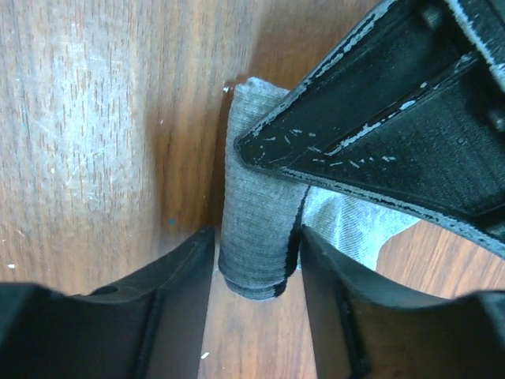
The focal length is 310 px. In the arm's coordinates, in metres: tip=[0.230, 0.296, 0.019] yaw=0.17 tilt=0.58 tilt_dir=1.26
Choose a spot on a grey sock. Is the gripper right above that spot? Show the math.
Grey sock: pixel (265, 211)
Going straight down, the gripper lands at: (255, 231)
Gap right in the image: about -0.003 m
Gap up in the image: about 0.021 m
Image right, in the arm's axes = (cos(yaw), sin(yaw)) = (cos(0.17), sin(0.17)) = (0.986, 0.169)
Image up, in the arm's axes = (-sin(yaw), cos(yaw)) = (-0.169, 0.986)
Move = gap right * image right + gap up * image up = -0.003 * (0.986, 0.169) + 0.021 * (-0.169, 0.986) = (-0.007, 0.020) m
Target = tip + move = (0.230, 0.296) + (-0.007, 0.020) = (0.223, 0.316) m
Length of the move = sqrt((-0.007)^2 + 0.020^2) = 0.021 m
Lined up (within 0.02 m)? 0.021 >= 0.02, so no
